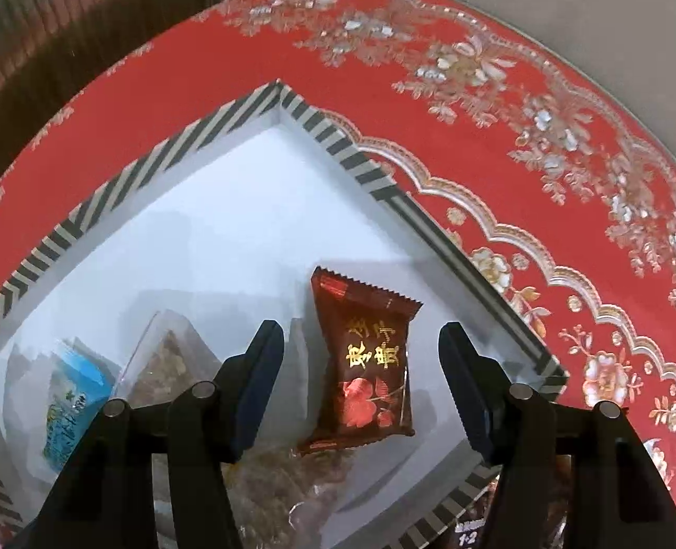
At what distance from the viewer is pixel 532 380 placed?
0.442 feet

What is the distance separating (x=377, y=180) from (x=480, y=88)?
0.556 ft

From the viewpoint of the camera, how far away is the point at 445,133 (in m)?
0.20

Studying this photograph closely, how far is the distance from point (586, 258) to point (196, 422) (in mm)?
237

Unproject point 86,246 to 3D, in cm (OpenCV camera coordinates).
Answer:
(-15.0, -1.3, 14.8)

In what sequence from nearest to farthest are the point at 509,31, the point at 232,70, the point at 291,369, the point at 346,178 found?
the point at 291,369 → the point at 346,178 → the point at 232,70 → the point at 509,31

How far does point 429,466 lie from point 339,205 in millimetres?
144

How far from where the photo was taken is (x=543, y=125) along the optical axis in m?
0.21

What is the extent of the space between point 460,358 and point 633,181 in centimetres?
29.9

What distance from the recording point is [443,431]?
13.9 centimetres

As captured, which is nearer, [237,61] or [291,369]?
[291,369]

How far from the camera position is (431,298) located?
157 mm

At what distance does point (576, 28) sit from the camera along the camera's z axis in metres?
0.23

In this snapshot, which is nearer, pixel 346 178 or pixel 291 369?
pixel 291 369

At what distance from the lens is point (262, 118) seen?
6.95 inches

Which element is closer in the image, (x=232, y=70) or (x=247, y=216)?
(x=247, y=216)

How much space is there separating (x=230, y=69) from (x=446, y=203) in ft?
0.66

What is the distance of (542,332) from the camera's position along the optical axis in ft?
0.52

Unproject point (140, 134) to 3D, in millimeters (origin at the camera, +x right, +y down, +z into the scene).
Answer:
(-149, -100, 191)

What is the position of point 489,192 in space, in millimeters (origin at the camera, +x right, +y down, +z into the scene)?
(97, -52, 186)

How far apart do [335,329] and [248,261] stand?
64 mm

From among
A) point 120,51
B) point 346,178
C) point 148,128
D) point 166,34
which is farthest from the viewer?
point 120,51

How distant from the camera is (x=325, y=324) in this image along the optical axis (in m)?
0.13
